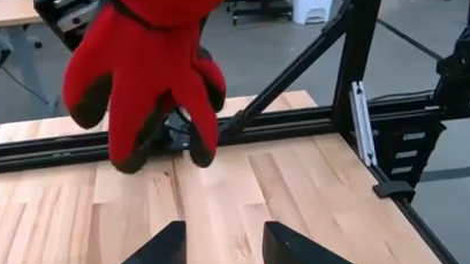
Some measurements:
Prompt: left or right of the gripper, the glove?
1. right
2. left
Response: 2. left

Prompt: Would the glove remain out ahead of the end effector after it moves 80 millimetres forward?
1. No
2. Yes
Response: 2. Yes

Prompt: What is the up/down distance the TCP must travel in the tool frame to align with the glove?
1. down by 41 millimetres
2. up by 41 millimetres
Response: 2. up by 41 millimetres

